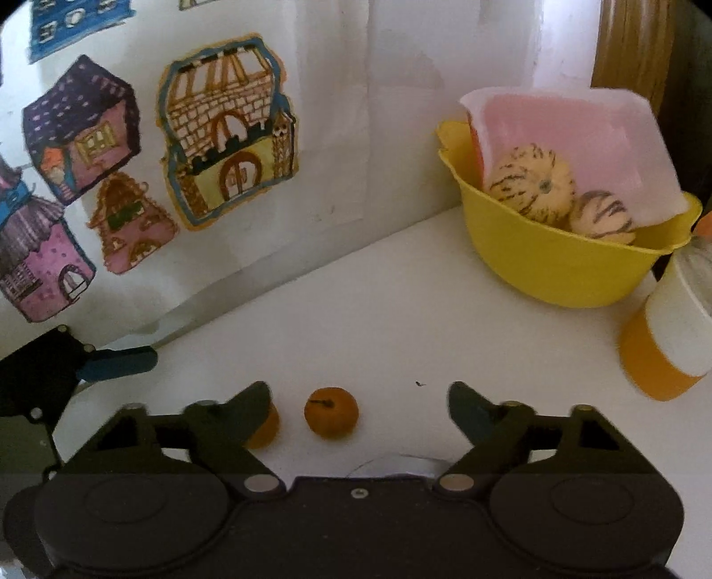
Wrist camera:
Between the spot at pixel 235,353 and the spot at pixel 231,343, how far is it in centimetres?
1.0
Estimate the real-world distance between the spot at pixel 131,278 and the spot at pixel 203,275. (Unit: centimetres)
5.0
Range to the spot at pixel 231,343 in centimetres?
22.4
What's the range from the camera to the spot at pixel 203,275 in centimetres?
20.2
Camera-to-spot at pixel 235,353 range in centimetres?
21.9
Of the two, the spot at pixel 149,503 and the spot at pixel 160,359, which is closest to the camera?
spot at pixel 149,503
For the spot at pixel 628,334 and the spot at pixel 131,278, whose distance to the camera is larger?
spot at pixel 628,334
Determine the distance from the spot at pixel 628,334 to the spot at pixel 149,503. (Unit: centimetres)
28.3
